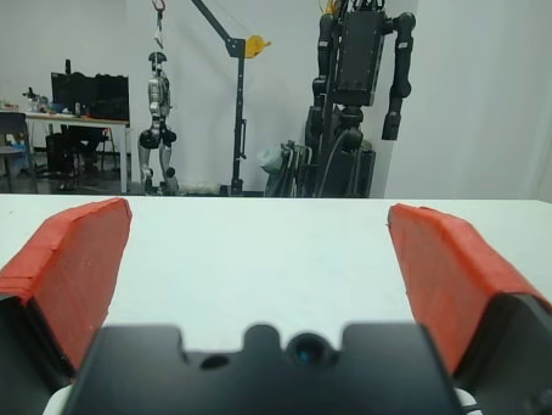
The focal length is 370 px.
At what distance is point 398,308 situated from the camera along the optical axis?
0.319 metres

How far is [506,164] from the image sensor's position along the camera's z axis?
2.502m

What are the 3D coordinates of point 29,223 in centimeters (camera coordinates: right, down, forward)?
(-30.7, 1.9, 44.5)

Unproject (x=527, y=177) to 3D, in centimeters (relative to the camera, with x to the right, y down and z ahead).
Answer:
(167.1, -19.7, 252.3)

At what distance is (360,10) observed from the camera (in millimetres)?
1568

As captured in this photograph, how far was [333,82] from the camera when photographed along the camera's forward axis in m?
1.694

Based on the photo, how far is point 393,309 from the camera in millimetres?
316

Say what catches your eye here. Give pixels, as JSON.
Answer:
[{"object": "white table", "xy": [259, 256]}]

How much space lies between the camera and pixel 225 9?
2618 millimetres

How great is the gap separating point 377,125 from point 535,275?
6.964ft

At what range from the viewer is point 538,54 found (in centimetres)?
237.1

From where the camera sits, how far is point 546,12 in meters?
2.327
